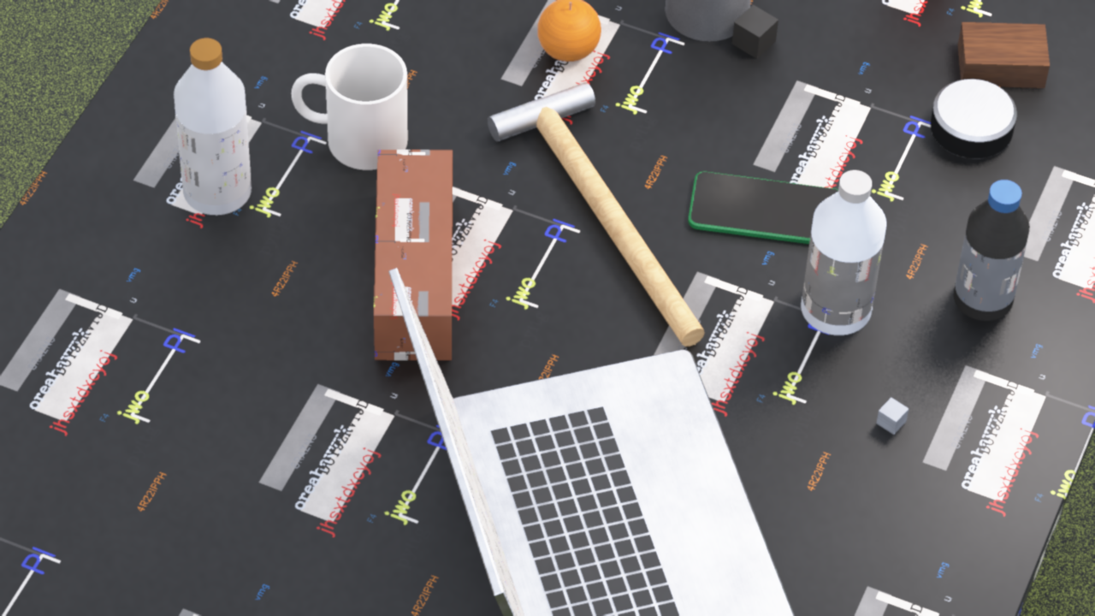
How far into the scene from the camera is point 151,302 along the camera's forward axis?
3172 mm

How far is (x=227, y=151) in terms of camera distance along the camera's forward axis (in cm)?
317.4

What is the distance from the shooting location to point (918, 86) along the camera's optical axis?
337.5 centimetres

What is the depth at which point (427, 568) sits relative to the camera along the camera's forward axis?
117.66 inches

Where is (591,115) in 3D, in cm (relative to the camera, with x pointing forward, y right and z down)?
(333.9, 4.5, -19.8)

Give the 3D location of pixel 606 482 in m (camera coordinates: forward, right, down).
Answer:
(3.038, 0.056, 0.163)

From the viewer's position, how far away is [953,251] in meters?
3.239

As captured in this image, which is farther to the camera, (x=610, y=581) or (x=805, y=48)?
(x=805, y=48)

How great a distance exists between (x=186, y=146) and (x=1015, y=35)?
0.872 meters

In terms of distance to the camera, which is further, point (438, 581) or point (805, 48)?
point (805, 48)

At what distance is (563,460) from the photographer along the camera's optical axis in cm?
305.3

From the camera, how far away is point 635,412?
3.090 meters

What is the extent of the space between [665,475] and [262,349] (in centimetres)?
41.4

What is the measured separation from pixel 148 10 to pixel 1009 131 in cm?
156.2

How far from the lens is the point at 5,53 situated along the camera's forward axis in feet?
14.463

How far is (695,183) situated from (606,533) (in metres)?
0.441

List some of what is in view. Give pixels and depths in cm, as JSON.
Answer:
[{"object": "cube", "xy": [754, 32], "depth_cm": 337.2}]

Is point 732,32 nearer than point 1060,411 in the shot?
No
